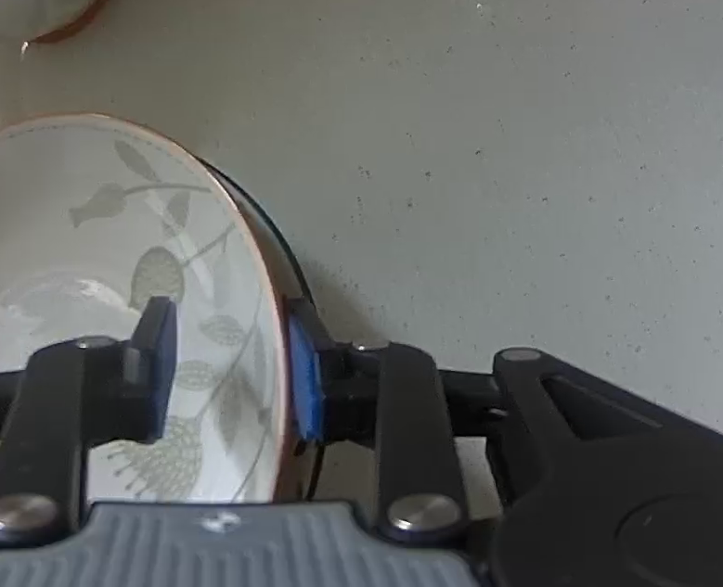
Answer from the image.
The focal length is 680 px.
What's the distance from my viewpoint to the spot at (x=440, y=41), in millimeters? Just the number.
239
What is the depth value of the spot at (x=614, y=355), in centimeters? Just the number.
19.8
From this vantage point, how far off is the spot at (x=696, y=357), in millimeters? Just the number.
192
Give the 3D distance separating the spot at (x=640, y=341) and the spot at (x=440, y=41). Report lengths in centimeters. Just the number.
12.8
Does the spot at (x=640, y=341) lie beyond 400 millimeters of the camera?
No.
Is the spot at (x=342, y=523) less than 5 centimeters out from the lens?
No.
